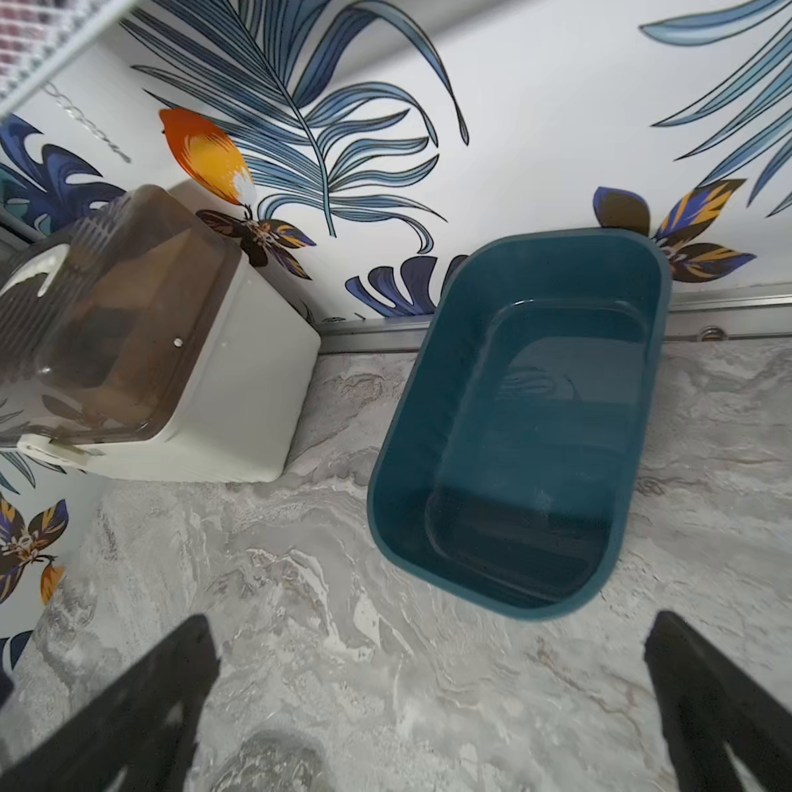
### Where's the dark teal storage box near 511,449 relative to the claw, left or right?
Right.

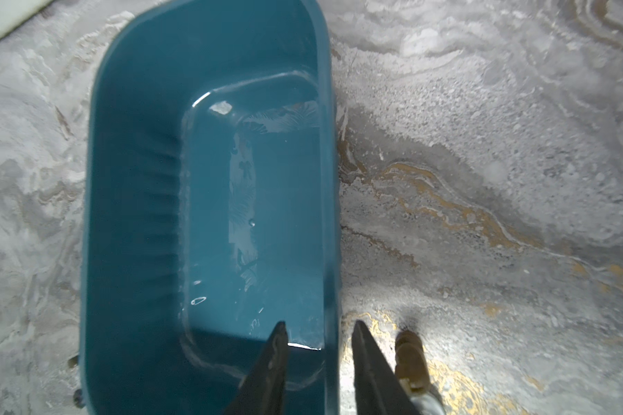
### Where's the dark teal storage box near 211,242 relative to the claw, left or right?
Left.

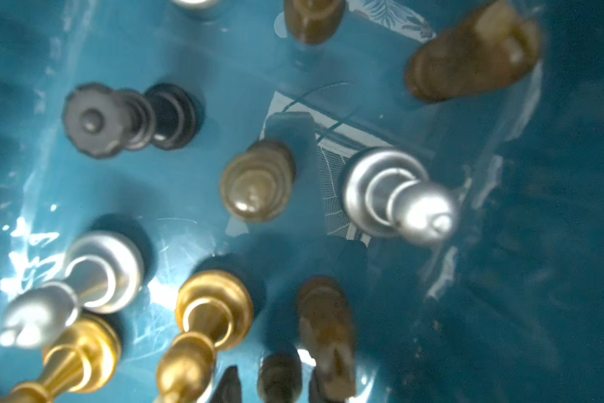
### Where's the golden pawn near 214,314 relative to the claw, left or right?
Left.

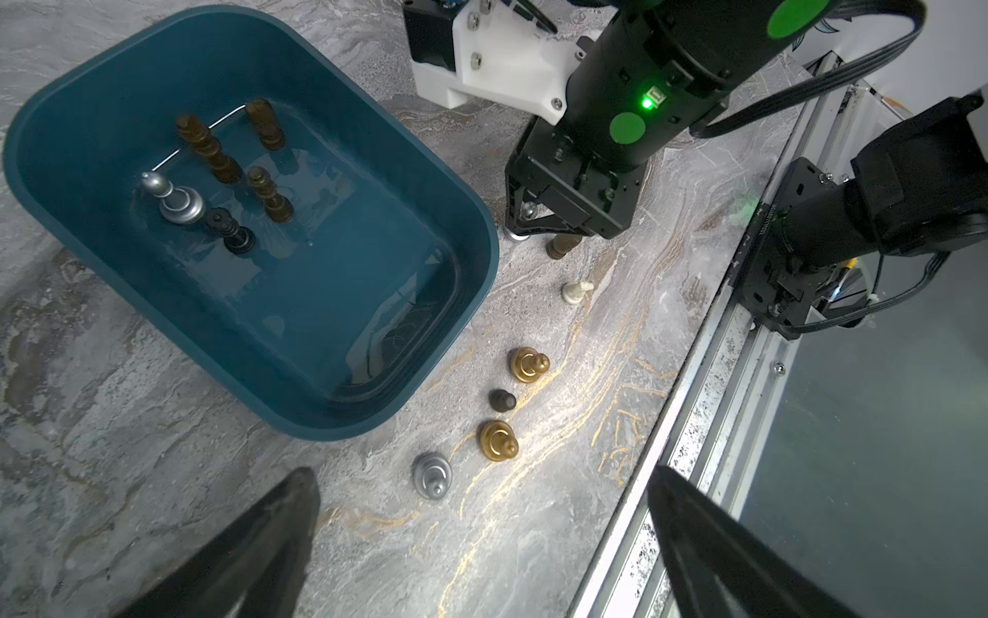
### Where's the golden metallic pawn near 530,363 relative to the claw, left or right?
Right.

